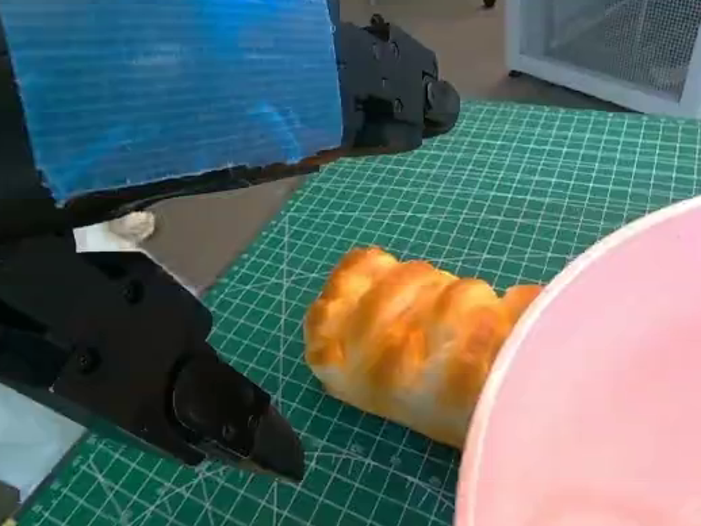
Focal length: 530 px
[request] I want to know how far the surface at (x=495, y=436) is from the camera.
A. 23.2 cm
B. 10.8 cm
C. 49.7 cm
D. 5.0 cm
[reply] B.
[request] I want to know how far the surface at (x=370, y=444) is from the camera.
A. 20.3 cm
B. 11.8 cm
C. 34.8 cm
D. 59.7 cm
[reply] A.
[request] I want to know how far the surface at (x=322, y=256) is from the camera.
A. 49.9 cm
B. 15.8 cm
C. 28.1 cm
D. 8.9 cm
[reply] C.
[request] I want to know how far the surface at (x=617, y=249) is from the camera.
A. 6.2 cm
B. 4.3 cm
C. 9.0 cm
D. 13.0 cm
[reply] D.
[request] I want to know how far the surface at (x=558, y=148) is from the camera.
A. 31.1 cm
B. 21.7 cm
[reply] A.
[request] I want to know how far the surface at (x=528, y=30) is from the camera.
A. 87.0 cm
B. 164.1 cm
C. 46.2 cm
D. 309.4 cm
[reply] B.
